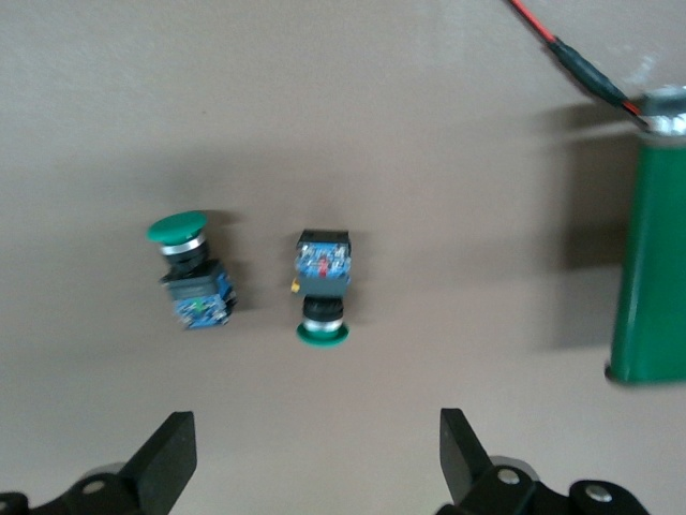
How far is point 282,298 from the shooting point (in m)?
0.32

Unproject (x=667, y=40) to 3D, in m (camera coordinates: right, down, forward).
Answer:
(0.190, -0.131, 0.245)

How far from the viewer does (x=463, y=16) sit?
241 millimetres

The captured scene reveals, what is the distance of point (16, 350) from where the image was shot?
334 mm

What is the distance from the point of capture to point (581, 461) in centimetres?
38.2

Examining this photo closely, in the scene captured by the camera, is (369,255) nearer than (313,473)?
Yes

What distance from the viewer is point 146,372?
34.3 centimetres

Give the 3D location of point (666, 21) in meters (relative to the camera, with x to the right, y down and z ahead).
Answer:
(0.186, -0.140, 0.241)

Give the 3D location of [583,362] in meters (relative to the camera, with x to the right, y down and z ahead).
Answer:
(0.194, 0.082, 0.337)

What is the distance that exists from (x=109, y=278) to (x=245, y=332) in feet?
0.36

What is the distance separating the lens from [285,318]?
1.058ft

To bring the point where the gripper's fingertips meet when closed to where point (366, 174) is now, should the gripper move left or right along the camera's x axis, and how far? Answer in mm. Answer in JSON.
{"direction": "right", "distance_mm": 23}

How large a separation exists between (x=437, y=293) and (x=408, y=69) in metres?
0.16

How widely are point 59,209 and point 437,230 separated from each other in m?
0.27

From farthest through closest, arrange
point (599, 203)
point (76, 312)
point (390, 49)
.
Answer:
point (76, 312) > point (599, 203) > point (390, 49)

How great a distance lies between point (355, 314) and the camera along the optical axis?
12.64 inches

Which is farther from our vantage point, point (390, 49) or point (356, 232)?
point (356, 232)

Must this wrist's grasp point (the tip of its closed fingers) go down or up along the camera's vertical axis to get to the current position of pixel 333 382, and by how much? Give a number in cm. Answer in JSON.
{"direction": "down", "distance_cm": 3.8}

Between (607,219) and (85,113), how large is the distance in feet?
1.17

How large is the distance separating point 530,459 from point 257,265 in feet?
1.00

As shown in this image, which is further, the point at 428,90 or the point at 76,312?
the point at 76,312

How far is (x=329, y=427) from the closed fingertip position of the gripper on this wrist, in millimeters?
217

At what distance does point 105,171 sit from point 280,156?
0.12 metres

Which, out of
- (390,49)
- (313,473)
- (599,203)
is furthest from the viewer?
(313,473)

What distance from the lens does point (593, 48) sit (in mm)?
246

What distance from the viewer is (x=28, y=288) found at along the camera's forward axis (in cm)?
31.1

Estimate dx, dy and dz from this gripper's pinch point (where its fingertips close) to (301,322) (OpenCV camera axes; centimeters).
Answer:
(-2.2, -1.9, 13.8)
